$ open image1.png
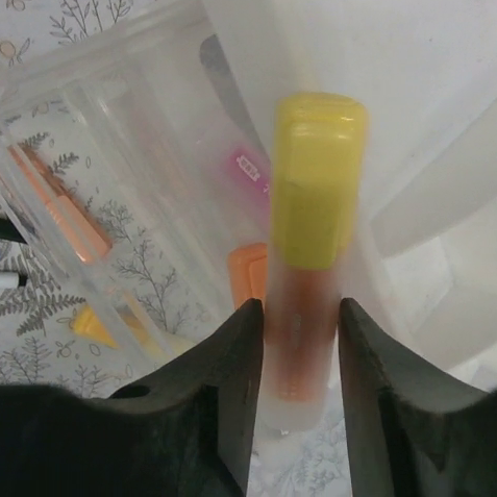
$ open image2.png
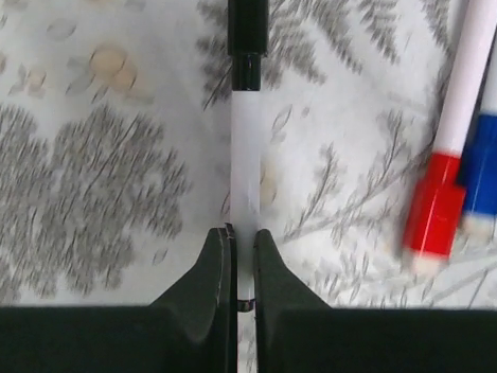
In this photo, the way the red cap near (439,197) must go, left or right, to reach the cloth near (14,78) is left.
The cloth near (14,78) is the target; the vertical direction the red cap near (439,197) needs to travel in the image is up.
